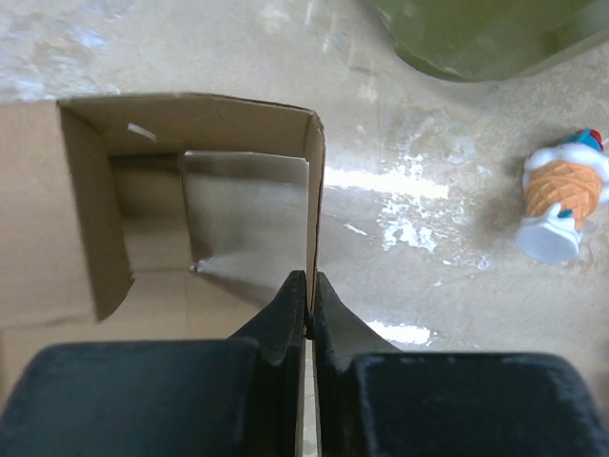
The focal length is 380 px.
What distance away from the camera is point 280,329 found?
0.086 meters

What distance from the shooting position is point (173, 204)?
0.636 feet

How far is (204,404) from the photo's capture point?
1.20 inches

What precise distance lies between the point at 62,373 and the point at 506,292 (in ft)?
0.725

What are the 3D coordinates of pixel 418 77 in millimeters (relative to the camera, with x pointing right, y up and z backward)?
(57, 84, -200)

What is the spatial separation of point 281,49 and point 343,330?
164 mm

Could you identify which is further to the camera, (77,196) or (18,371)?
(18,371)

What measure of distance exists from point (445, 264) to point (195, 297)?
5.39 inches

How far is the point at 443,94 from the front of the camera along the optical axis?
20.1cm

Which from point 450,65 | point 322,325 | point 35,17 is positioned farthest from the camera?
point 35,17

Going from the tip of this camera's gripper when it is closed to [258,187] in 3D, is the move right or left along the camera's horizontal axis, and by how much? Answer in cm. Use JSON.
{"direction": "left", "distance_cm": 2.7}

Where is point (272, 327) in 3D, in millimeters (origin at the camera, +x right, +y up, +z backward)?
(-9, -22, -88)

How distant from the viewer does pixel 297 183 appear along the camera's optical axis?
0.653ft

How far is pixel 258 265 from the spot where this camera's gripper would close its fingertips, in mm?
58

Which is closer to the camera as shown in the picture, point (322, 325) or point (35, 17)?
point (322, 325)

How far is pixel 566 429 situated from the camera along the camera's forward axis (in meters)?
0.029

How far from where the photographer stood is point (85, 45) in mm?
190

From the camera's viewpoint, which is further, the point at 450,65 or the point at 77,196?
the point at 450,65

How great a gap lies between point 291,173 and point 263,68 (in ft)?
0.187

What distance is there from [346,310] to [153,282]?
0.440 ft

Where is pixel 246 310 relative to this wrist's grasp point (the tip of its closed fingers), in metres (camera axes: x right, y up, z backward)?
(-0.034, -0.023, -0.052)

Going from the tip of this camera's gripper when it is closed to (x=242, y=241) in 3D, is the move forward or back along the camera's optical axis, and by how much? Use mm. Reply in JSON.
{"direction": "forward", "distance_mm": 50}

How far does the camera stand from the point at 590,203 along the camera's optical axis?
0.171 meters

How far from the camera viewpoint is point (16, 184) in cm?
9.3

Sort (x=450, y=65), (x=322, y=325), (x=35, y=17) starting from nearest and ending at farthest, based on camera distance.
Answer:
1. (x=322, y=325)
2. (x=450, y=65)
3. (x=35, y=17)

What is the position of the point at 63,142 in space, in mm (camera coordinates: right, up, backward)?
(-63, 23, -94)

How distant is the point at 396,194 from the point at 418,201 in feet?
0.042
